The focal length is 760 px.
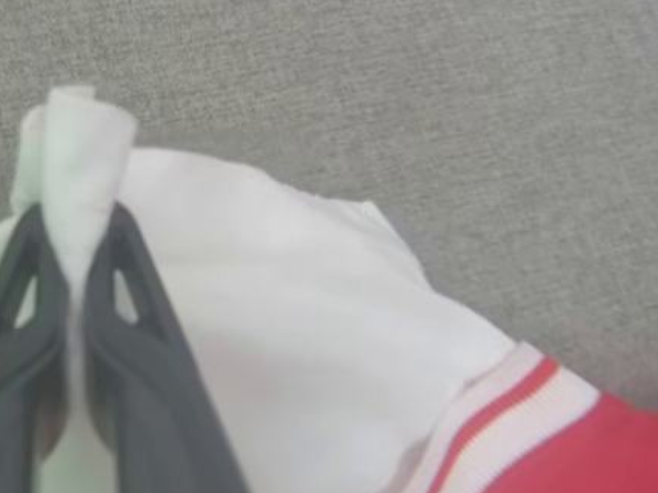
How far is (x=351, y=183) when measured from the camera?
7.56 inches

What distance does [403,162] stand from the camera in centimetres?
19.9

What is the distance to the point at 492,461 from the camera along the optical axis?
0.606 feet

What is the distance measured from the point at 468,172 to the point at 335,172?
0.035m

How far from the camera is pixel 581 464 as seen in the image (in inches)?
7.66

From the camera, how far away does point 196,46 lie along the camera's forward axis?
0.186m

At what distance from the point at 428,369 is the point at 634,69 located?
0.373 feet

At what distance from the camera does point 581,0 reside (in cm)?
23.6

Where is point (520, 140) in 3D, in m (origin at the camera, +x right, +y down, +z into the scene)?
(0.048, -0.028, 0.214)

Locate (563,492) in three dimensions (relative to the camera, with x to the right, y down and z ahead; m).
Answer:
(0.049, 0.053, 0.191)

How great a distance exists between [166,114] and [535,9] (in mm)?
113

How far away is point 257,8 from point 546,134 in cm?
8.3

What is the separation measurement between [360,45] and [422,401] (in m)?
0.090

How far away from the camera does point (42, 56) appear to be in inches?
6.70

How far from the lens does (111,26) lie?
0.179 meters

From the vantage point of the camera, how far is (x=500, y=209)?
20.6 centimetres

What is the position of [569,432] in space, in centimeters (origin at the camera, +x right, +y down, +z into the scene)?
(5.2, 4.1, 19.5)
